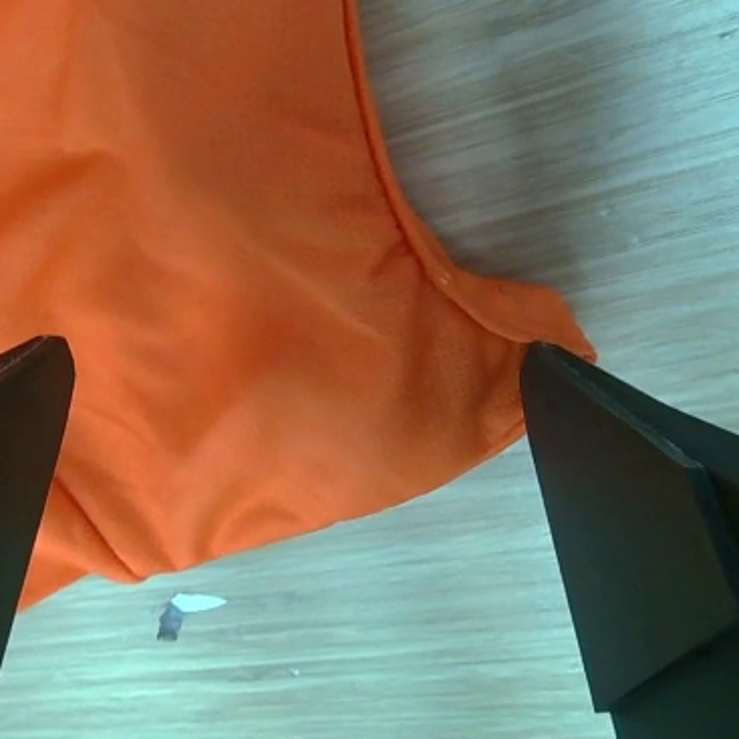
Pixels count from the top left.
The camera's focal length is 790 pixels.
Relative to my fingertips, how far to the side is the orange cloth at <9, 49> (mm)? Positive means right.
-57

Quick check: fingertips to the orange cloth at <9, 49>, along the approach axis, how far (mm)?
52

